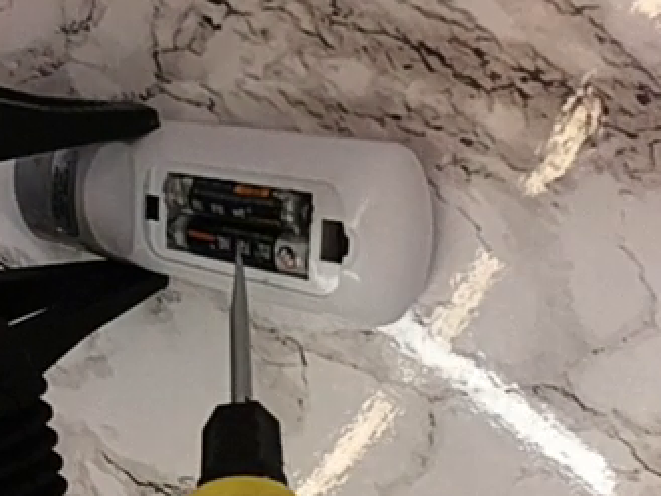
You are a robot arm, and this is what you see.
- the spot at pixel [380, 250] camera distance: 16 cm
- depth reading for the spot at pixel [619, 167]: 15 cm
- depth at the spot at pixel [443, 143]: 17 cm
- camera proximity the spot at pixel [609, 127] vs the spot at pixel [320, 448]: the spot at pixel [609, 127]
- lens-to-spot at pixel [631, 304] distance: 16 cm
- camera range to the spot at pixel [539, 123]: 16 cm
